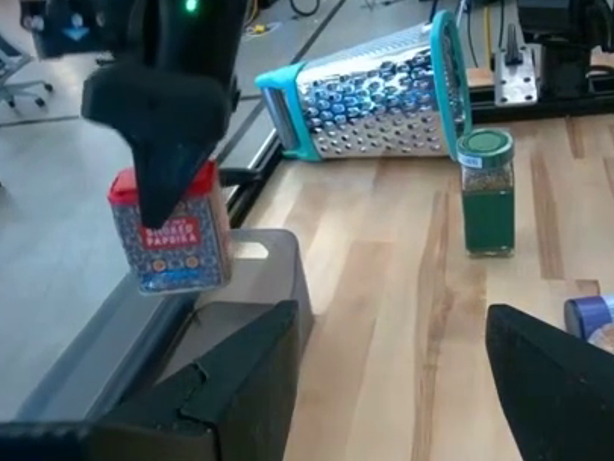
Q: I'd like the distance from the camera to the surface at 358,254. (in cm)
A: About 47.8 cm.
Q: Which has more distance from the camera: the surface at 307,222 or the surface at 252,361?
A: The surface at 307,222.
Q: I'm checking: the surface at 526,395 further than 19 cm from the camera?
A: No.
